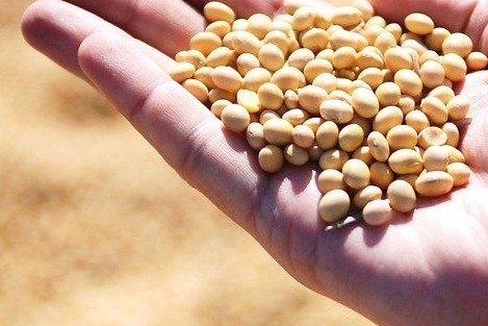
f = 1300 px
**Teleop here, how wide is the pile of soybeans so I can set the jaws?
a. 4 cm
b. 1 cm
c. 2 cm
d. 8 cm**
d. 8 cm

**So how far away from us is the pile of soybeans in this picture?
a. 20 cm
b. 36 cm
c. 11 cm**
b. 36 cm

